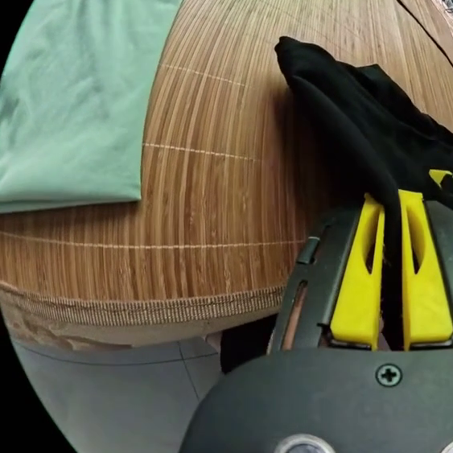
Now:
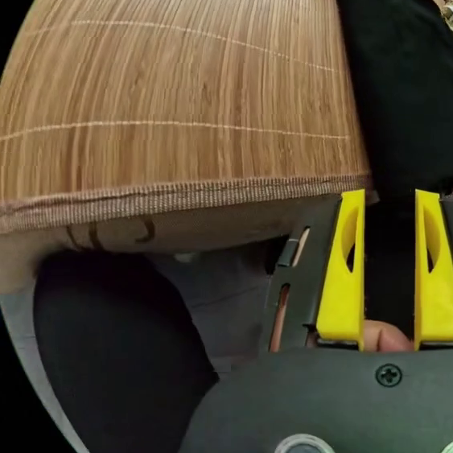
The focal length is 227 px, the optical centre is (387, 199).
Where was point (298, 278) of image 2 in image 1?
on the gripper
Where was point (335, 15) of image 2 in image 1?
hidden
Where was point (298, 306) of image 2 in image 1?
on the gripper
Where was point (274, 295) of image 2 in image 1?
on the gripper
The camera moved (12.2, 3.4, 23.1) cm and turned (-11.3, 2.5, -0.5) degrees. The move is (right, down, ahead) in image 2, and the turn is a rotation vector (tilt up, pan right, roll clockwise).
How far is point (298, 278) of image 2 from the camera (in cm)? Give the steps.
Match in image 1: it moves with the camera, so can't triangulate
Depth by eye: about 7.5 cm
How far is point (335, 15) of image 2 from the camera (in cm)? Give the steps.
Match in image 1: hidden, so can't triangulate
Depth by eye: about 22.7 cm
